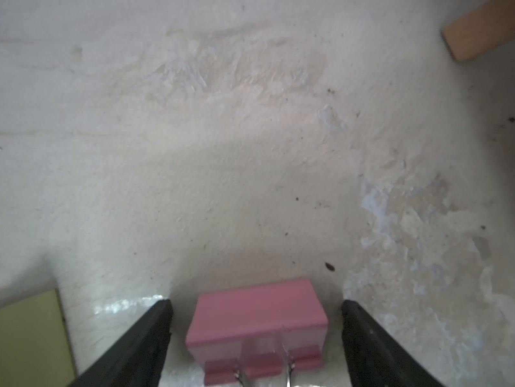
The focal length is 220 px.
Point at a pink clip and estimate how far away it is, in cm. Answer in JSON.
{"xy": [257, 318], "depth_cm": 8.3}
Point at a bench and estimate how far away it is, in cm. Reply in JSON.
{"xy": [253, 160], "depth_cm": 10.6}
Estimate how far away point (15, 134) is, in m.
0.105
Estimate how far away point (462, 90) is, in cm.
11.1
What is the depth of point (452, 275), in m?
0.103
